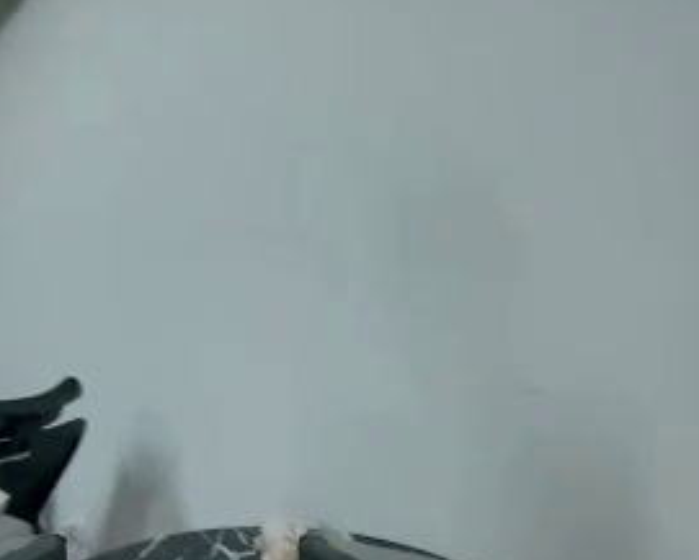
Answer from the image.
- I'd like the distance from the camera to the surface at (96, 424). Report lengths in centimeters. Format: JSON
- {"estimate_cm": 92.3}
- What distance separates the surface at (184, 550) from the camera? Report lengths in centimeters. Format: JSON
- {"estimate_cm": 54.7}
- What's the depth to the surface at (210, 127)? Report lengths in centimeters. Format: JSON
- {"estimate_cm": 85.8}
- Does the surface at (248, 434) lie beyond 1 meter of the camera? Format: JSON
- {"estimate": false}
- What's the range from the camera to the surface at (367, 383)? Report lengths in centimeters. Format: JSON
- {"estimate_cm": 71.8}
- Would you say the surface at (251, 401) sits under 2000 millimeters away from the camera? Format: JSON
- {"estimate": true}
